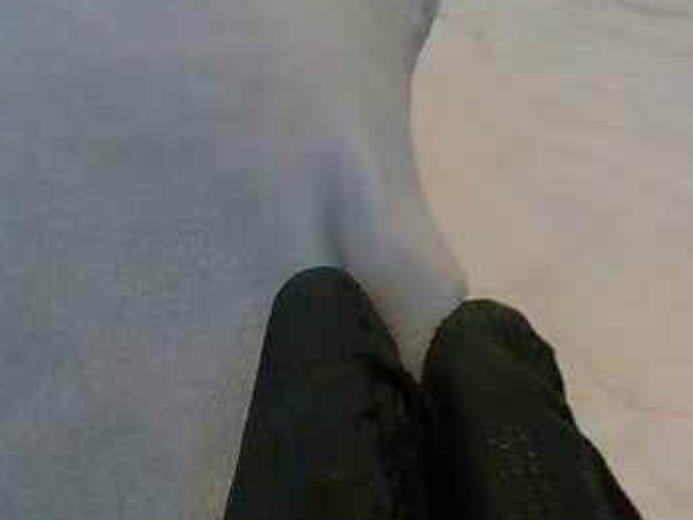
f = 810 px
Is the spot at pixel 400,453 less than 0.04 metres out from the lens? No.
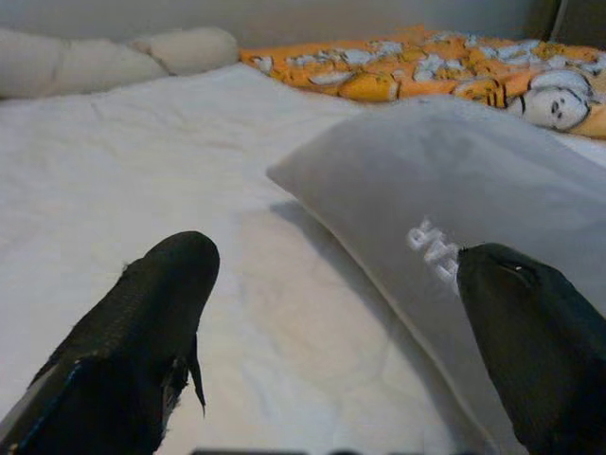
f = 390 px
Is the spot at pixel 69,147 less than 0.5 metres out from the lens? No.
